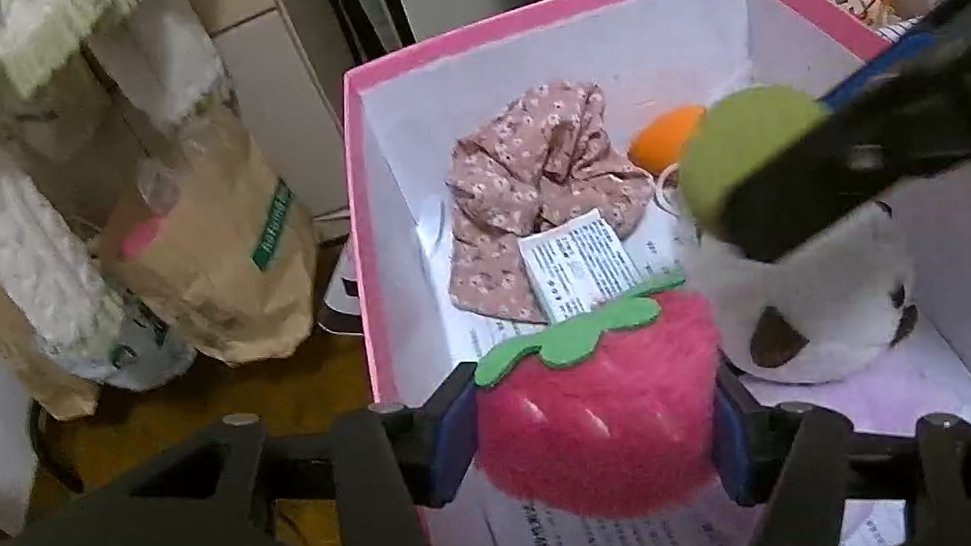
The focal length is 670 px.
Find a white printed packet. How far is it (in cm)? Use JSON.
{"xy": [579, 265], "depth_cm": 28.1}
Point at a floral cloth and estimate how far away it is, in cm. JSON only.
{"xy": [530, 190], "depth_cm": 29.2}
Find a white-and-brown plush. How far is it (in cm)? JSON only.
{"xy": [824, 301], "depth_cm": 19.6}
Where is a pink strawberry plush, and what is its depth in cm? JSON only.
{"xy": [601, 412], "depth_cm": 13.4}
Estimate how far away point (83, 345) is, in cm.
60.9
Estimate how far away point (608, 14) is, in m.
0.304
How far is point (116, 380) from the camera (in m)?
0.896
